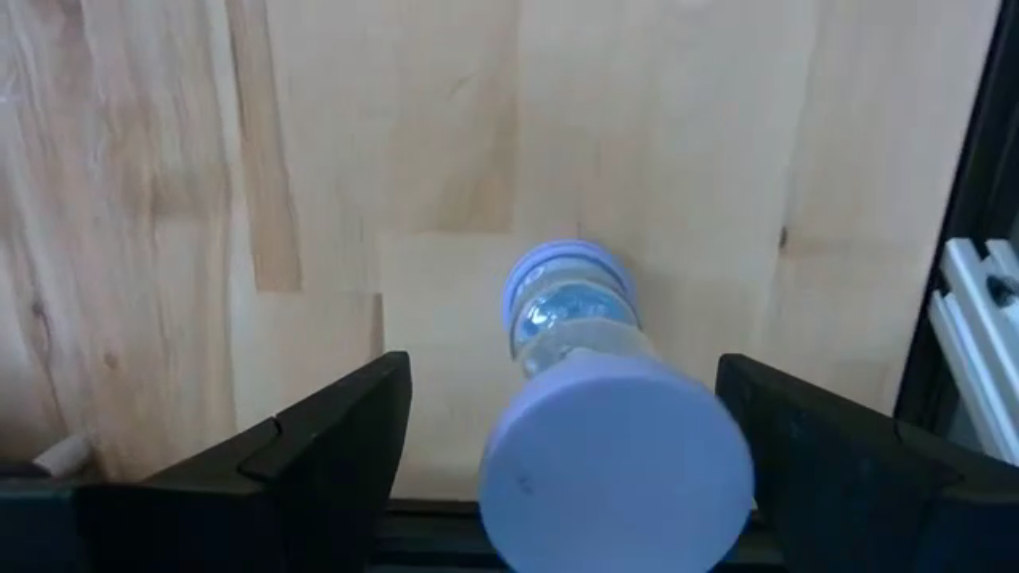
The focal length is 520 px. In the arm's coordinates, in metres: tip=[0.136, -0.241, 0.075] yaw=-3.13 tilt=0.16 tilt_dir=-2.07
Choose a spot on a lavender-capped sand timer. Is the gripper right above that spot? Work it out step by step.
Lavender-capped sand timer: at (620, 463)
Spot straight below the gripper: (560, 380)
Gap right in the picture ≈ 0.005 m
Gap up in the picture ≈ -0.001 m
Picture right, in the arm's axes = (cos(yaw), sin(yaw)) = (cos(-3.13), sin(-3.13)) = (-1.000, -0.012)
Picture up, in the arm's axes = (-sin(yaw), cos(yaw)) = (0.012, -1.000)
Move = gap right × picture right + gap up × picture up = 0.005 × (-1.000, -0.012) + (-0.001) × (0.012, -1.000) = (-0.005, 0.001) m
New position = tip + move = (0.136, -0.241) + (-0.005, 0.001) = (0.131, -0.240) m
Length of the move = √((-0.005)² + 0.001²) = 0.005 m
Lined up (within 0.02 m)? 0.005 < 0.02, so yes
